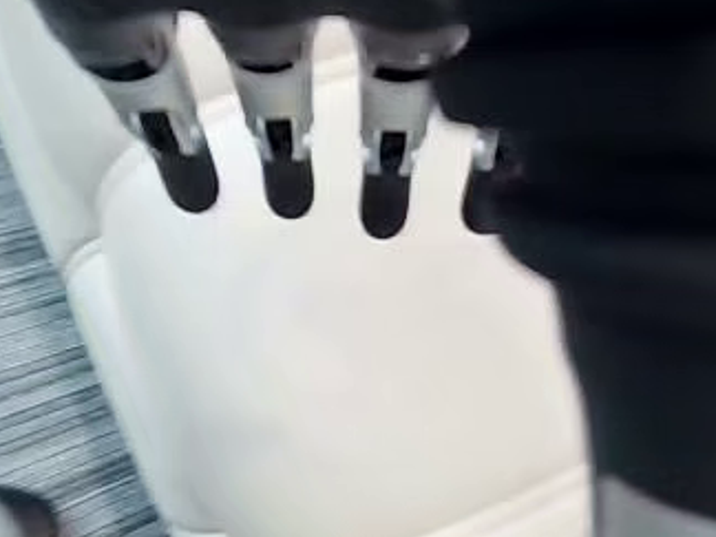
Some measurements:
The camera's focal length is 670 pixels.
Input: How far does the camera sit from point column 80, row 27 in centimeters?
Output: 9.1 cm.
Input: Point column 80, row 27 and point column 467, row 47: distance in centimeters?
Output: 5.7 cm.
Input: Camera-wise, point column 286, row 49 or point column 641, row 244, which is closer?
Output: Point column 641, row 244.
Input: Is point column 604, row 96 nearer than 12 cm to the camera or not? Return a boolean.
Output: True
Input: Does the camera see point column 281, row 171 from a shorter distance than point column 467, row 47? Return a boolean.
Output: False
